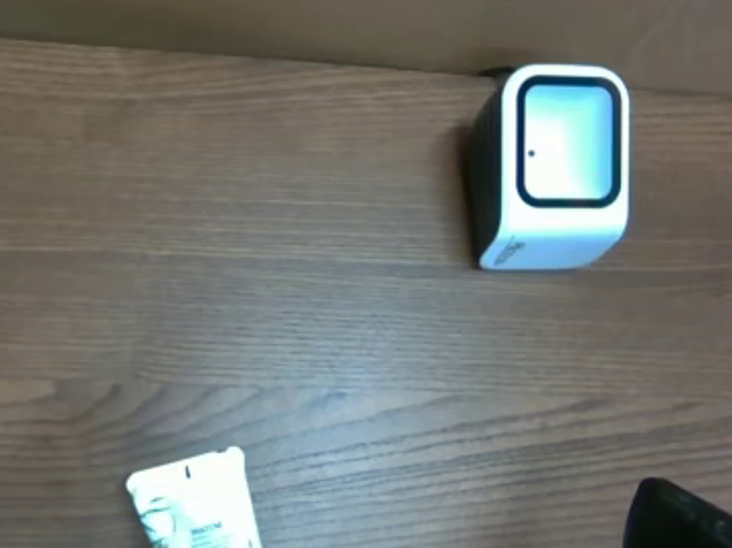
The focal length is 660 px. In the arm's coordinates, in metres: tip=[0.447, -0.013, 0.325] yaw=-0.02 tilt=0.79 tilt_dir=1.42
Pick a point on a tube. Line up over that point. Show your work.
Tube: at (193, 502)
Going straight down, the gripper lands at: (202, 507)
Gap right in the picture ~ -0.006 m
Gap up in the picture ~ 0.003 m
Picture right, in the arm's axes = (cos(yaw), sin(yaw)) = (cos(-0.02), sin(-0.02)) = (1.000, -0.020)
Picture up, in the arm's axes = (-sin(yaw), cos(yaw)) = (0.020, 1.000)
Move = gap right * picture right + gap up * picture up = -0.006 * (1.000, -0.020) + 0.003 * (0.020, 1.000) = (-0.006, 0.003) m
Target = tip + move = (0.447, -0.013) + (-0.006, 0.003) = (0.441, -0.010) m
Distance to move = sqrt((-0.006)**2 + 0.003**2) = 0.007 m
Lined up before moving (within 0.02 m)? 0.007 < 0.02, so yes
